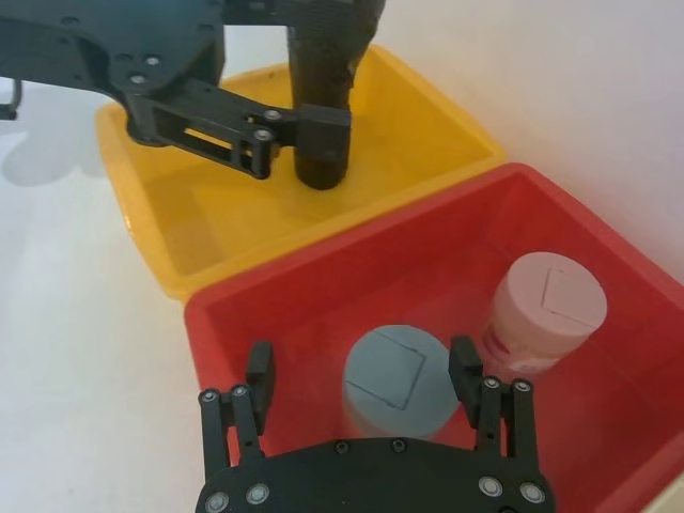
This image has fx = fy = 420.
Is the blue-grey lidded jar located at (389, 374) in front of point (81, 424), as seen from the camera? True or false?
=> true
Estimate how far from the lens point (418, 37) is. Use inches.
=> approximately 15.6 inches
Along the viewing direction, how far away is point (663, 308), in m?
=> approximately 0.234 meters
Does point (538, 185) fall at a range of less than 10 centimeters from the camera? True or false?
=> false
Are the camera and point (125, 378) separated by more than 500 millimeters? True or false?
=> false
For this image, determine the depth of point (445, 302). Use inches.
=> approximately 11.7 inches
